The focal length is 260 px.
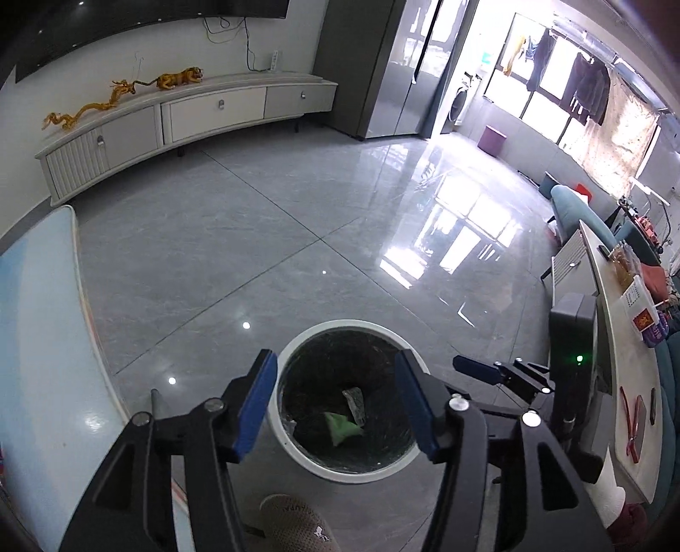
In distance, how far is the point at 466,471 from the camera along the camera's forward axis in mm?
48

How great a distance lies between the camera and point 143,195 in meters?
0.882

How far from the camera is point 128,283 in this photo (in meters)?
0.627

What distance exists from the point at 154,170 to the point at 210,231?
2.129ft

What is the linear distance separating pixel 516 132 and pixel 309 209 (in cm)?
340.6

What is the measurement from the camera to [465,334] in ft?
2.628

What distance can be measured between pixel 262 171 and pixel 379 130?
103.0cm

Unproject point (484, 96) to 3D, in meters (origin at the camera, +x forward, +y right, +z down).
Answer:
(2.430, 2.034, -2.614)

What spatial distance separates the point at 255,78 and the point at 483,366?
5.280ft

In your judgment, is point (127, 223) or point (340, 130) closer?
point (127, 223)

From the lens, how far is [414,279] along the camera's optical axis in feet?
2.960

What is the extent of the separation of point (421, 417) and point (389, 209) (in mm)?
1164

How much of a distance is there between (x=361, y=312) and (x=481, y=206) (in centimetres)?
130.2

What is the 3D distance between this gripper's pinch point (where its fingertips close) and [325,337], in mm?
281

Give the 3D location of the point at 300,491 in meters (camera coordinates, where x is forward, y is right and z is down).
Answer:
(0.425, -0.077, 0.438)

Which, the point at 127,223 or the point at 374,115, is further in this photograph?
the point at 374,115

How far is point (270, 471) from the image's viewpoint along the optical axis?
1.454 ft

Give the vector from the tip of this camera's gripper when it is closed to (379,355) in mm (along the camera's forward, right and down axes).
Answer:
(313, 75, 87)

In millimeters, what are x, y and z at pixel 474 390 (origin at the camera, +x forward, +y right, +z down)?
(674, 421, 320)

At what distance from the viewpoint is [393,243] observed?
1.000 meters

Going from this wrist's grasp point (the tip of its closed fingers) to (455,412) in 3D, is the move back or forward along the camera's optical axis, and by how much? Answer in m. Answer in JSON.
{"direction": "back", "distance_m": 0.060}

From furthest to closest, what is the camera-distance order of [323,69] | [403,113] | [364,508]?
[403,113] → [323,69] → [364,508]

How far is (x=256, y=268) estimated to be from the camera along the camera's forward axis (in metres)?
0.777

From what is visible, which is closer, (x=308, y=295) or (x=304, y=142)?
(x=308, y=295)

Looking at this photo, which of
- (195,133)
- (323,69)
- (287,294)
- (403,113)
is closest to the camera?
(287,294)

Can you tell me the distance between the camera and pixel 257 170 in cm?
113.5

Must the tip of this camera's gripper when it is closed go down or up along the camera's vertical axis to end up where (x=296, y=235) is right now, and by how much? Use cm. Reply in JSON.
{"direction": "up", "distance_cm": 21.7}
